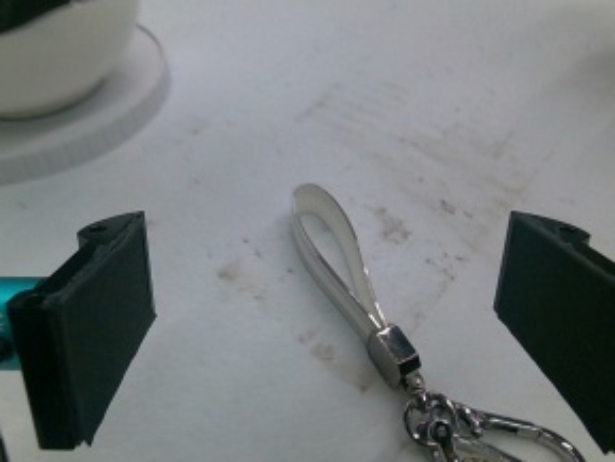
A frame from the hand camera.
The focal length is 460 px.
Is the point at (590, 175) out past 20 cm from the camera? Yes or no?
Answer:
Yes.
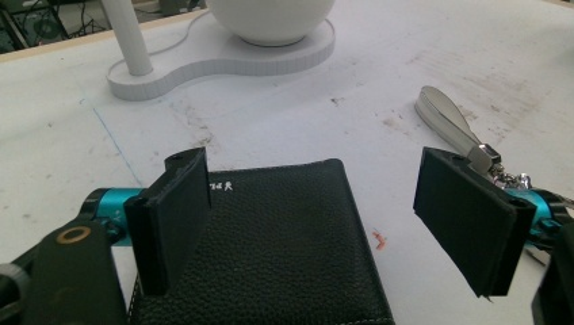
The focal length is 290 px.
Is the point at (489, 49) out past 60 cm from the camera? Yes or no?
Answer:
No.
